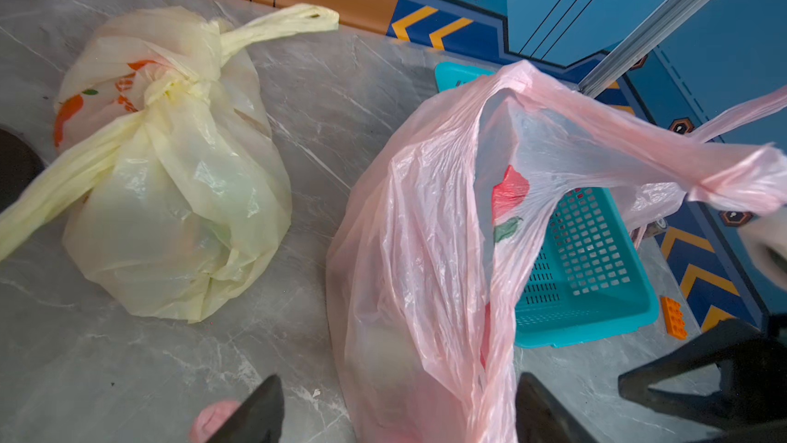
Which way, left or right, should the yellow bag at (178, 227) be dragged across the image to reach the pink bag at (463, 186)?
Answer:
Right.
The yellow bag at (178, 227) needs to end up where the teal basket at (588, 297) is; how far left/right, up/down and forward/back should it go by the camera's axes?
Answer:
43.7 centimetres to the right, then 10.4 centimetres down, then 22.1 centimetres forward.
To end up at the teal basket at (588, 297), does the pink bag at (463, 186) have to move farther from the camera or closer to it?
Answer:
Farther.
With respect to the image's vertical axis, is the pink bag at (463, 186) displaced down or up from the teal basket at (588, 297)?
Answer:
Up.
